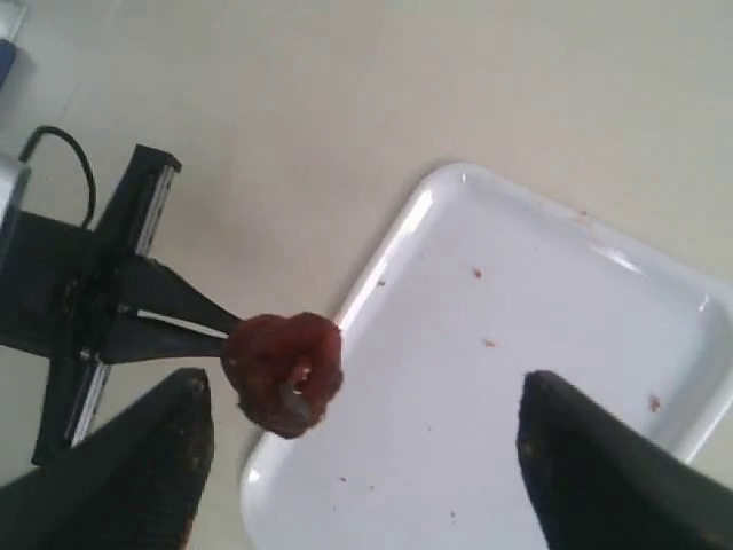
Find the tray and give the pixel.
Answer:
[515,378]

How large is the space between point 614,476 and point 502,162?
0.259 meters

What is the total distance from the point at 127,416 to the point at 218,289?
367mm

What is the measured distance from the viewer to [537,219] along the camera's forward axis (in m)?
0.295

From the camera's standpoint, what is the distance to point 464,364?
0.974ft

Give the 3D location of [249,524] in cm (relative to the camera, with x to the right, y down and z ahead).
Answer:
(-7.2, 16.9, 35.4)

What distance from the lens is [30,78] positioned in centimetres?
92.1

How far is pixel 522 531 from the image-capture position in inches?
10.13

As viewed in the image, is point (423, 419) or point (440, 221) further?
point (440, 221)

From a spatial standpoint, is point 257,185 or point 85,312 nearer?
point 85,312

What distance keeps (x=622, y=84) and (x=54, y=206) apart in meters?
0.660

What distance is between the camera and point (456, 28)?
375mm

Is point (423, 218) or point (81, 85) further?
point (81, 85)

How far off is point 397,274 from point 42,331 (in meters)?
0.186

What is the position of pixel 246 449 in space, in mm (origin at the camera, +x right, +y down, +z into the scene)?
(-79, 132, 381)

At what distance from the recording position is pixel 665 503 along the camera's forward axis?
71 mm

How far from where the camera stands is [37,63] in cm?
92.2

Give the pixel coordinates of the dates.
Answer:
(284, 368)

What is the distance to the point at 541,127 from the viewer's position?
1.028 feet
